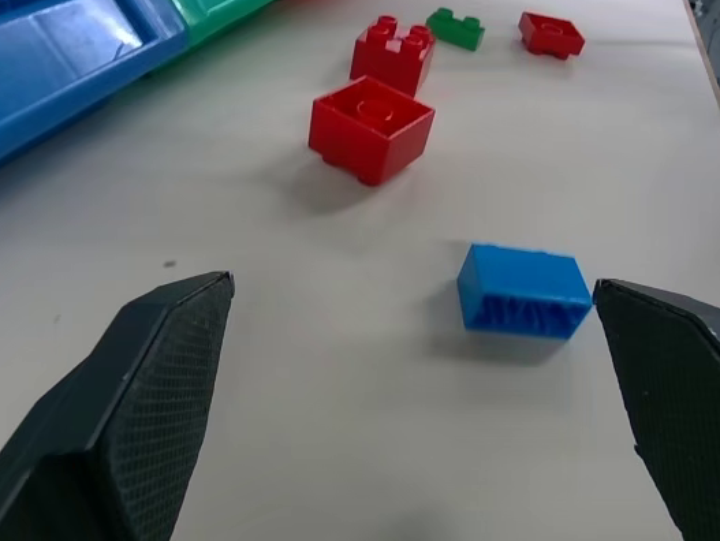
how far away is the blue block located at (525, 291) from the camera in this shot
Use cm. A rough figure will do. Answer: That's 14 centimetres.
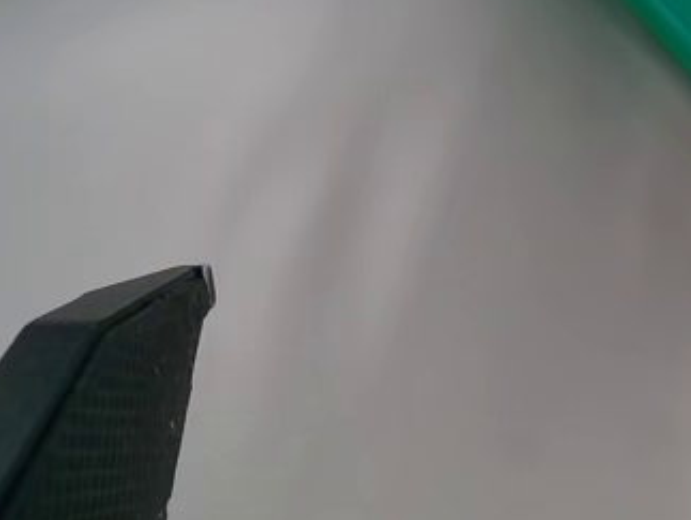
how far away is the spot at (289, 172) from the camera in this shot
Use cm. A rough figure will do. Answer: That's 24 centimetres.
